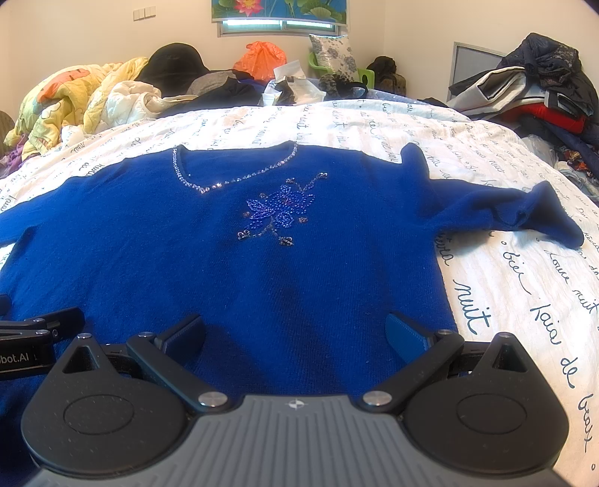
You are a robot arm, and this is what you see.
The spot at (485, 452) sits 33 mm from the camera.
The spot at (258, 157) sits 337 mm from the camera.
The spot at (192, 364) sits 126 mm from the camera.
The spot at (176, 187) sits 281 mm from the camera.
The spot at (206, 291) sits 165 mm from the camera.
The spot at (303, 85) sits 745 mm from the camera.
